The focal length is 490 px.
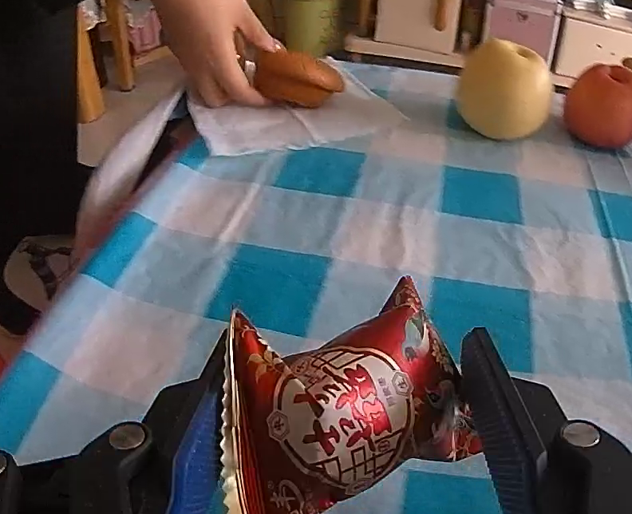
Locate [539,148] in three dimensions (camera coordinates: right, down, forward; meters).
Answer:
(0.180, -0.086, 0.361)

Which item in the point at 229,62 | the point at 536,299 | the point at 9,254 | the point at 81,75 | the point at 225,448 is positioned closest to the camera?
the point at 225,448

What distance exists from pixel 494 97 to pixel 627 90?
0.396ft

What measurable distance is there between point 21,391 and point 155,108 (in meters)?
0.243

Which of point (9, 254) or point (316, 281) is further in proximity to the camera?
point (9, 254)

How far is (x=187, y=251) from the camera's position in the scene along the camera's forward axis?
0.922 feet

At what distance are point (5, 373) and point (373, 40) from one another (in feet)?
4.661

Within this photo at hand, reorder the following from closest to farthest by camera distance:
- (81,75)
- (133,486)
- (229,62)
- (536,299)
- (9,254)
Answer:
(133,486) < (536,299) < (229,62) < (9,254) < (81,75)

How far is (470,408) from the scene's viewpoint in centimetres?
10.3

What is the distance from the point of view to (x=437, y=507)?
17.4cm

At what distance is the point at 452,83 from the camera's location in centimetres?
44.5

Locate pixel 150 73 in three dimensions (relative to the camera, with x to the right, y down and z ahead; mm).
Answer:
(-584, -618, 1548)

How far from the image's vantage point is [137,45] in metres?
1.558

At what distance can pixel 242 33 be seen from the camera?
364mm

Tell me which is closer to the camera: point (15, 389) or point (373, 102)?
point (15, 389)

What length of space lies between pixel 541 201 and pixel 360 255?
0.138m

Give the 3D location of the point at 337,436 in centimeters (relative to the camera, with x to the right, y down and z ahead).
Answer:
(0.4, 3.5, 9.2)

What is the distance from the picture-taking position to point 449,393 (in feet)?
0.356

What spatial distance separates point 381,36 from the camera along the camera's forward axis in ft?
4.494

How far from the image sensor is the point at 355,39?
1.408m

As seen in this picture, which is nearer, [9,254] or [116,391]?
[116,391]

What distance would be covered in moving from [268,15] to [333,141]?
1.407m

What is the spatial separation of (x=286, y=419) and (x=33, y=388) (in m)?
0.179
